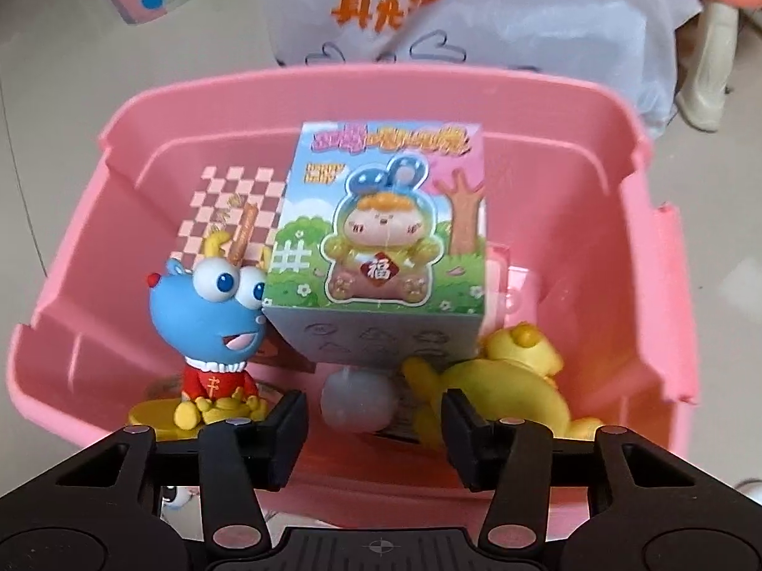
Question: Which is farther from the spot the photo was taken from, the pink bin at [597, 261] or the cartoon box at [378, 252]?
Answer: The pink bin.

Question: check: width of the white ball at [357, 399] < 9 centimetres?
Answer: Yes.

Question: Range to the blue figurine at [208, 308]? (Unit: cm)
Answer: Approx. 17.0 centimetres.

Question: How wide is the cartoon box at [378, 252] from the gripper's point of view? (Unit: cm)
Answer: Approx. 8.1 centimetres.

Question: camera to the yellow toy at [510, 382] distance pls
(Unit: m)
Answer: Approx. 0.178 metres.

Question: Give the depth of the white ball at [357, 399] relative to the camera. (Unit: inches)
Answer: Approx. 8.0 inches.

